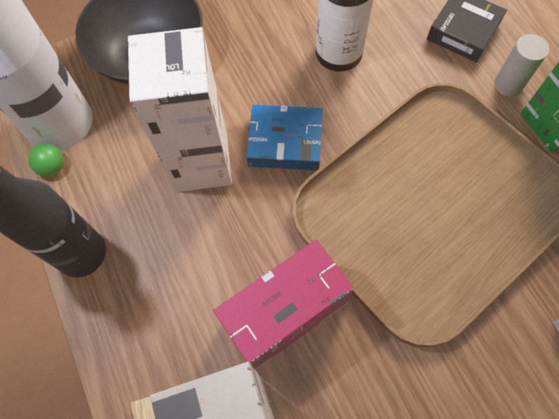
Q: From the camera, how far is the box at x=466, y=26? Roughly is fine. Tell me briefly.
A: About 697 mm from the camera.
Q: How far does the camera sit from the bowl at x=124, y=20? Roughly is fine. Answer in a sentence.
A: That's 727 mm.
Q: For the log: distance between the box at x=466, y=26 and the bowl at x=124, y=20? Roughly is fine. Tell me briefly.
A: ~460 mm
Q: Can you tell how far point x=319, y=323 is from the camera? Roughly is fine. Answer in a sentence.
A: That's 586 mm.
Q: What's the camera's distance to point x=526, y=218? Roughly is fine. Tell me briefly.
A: Looks like 623 mm.
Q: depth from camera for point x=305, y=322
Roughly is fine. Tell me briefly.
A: Maybe 512 mm.
